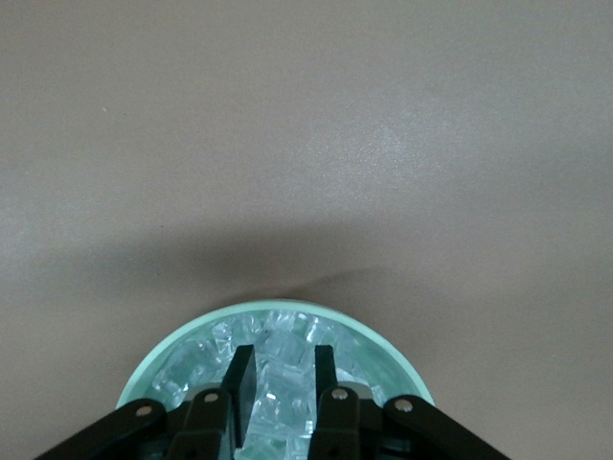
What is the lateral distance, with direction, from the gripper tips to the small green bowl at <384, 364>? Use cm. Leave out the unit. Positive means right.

+4.6

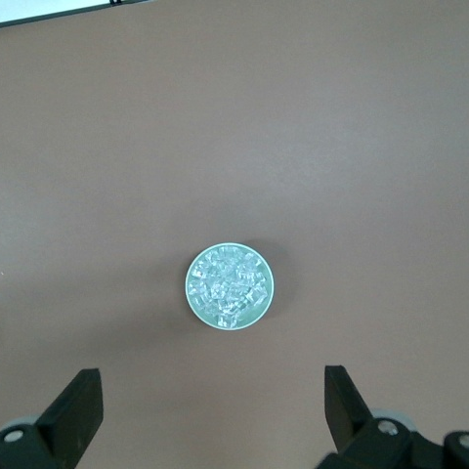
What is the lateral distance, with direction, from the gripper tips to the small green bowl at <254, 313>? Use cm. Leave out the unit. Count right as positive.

+3.9

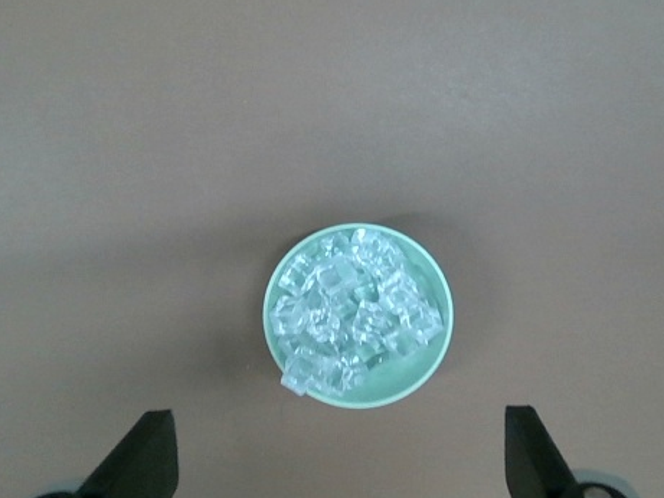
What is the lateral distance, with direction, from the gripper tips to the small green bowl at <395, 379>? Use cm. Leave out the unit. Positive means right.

+2.6

